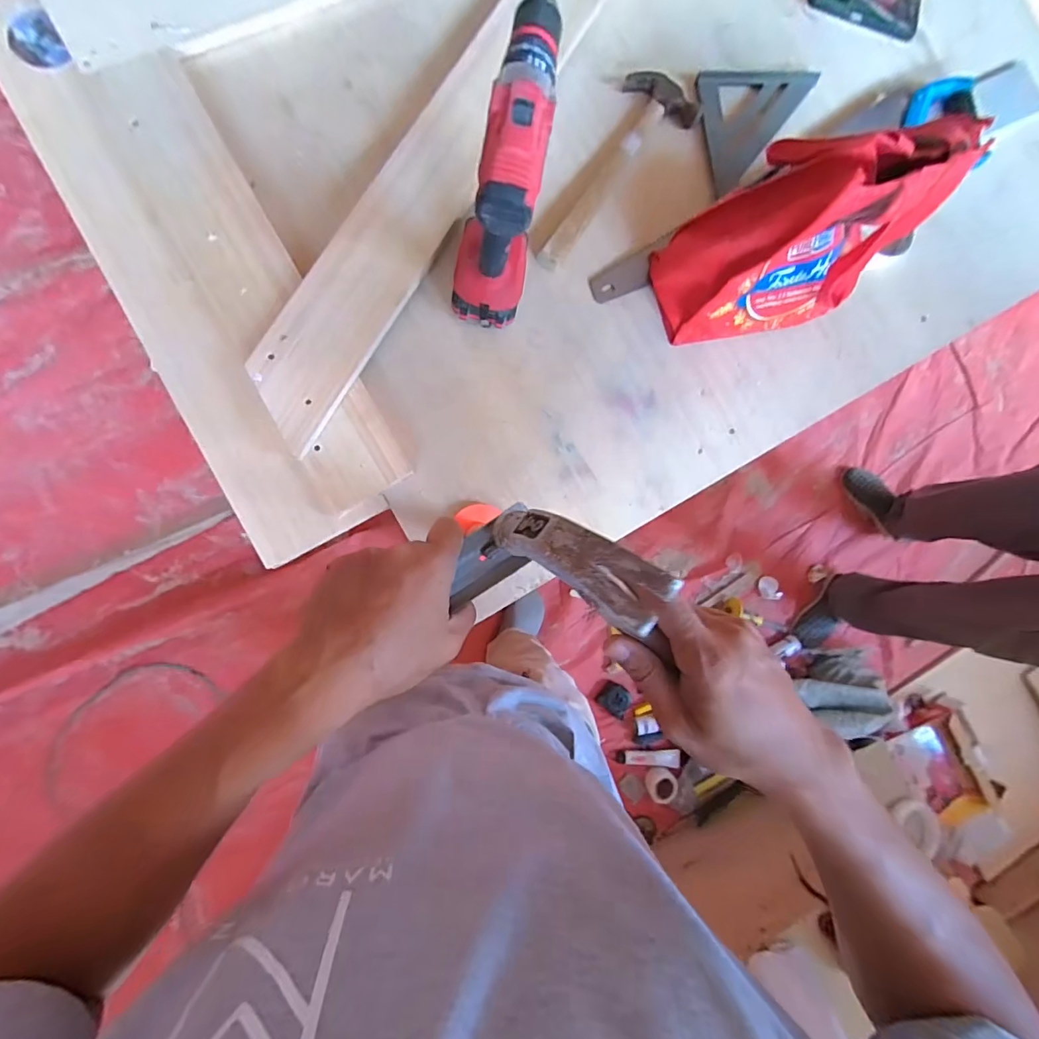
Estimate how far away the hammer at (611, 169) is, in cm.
60.6
